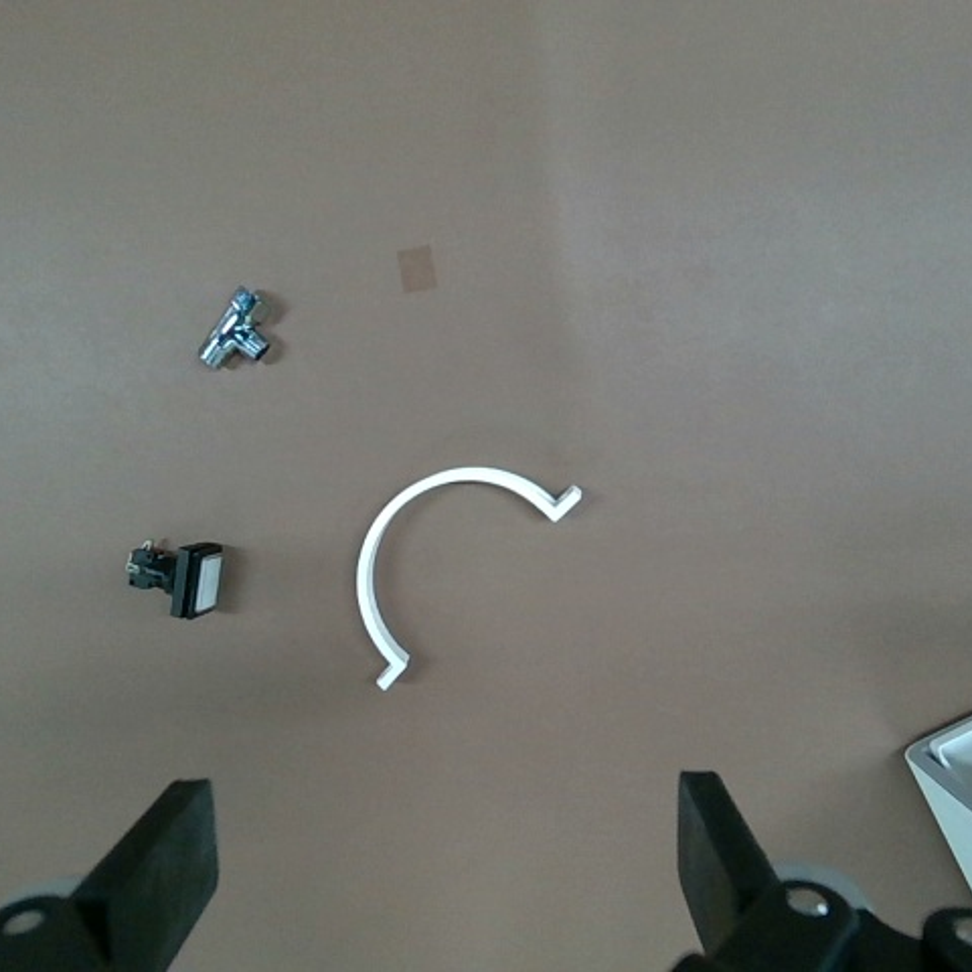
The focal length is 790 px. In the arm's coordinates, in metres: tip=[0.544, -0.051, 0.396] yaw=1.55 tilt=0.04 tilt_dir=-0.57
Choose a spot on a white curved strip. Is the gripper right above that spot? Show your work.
White curved strip: pixel (555, 507)
Going straight down, the gripper lands at: (498, 513)
Offset right in the image ≈ 0.040 m
Offset up in the image ≈ 0.007 m
Image right, in the arm's axes = (cos(yaw), sin(yaw)) = (cos(1.55), sin(1.55)) = (0.021, 1.000)
Image up, in the arm's axes = (-sin(yaw), cos(yaw)) = (-1.000, 0.021)
Move = offset right · image right + offset up · image up = 0.040 · (0.021, 1.000) + 0.007 · (-1.000, 0.021) = (-0.006, 0.040) m
New position = tip + move = (0.544, -0.051) + (-0.006, 0.040) = (0.538, -0.011) m
Distance to move = √((-0.006)² + 0.040²) = 0.040 m
Lined up (within 0.02 m)? 0.040 ≥ 0.02, so no
